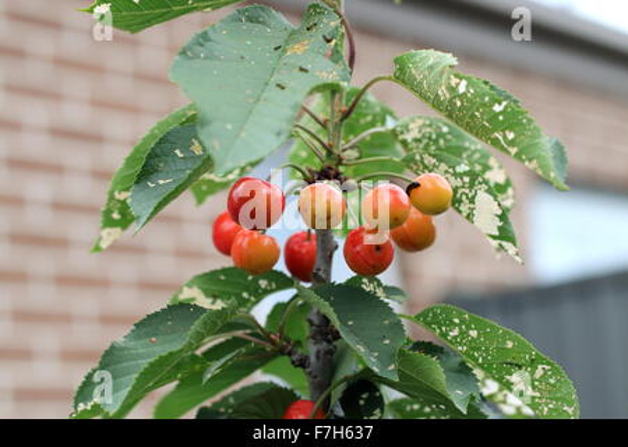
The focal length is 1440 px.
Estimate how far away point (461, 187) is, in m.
0.617
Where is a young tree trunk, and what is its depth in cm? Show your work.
Position in the image: (321, 321)
Edges: (325, 229), (325, 405)
Size in the image = 405 - 229 = 176 px
Physical size: about 7.5 cm
Distance from the camera = focal length * physical size / size in the image = 1440 * 7.5 / 176 = 61.4 cm
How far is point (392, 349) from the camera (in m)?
0.546
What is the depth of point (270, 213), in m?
0.564
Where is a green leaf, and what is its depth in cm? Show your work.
Position in the image: (256, 78)
Edges: (200, 137), (324, 7)
Size in the image = sqrt((324 - 200)^2 + (137 - 7)^2) = 180 px
Physical size: about 6.3 cm
Distance from the camera = focal length * physical size / size in the image = 1440 * 6.3 / 180 = 50.4 cm
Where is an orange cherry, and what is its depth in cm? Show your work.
Position in the image: (385, 207)
Edges: (363, 217), (406, 196)
Size in the image = sqrt((406 - 363)^2 + (217 - 196)^2) = 48 px
Physical size: about 1.9 cm
Distance from the camera = focal length * physical size / size in the image = 1440 * 1.9 / 48 = 57.0 cm
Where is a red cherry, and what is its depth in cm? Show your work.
Position in the image: (256, 203)
Edges: (228, 197), (282, 210)
Size in the image = sqrt((282 - 228)^2 + (210 - 197)^2) = 56 px
Physical size: about 2.2 cm
Distance from the camera = focal length * physical size / size in the image = 1440 * 2.2 / 56 = 56.6 cm
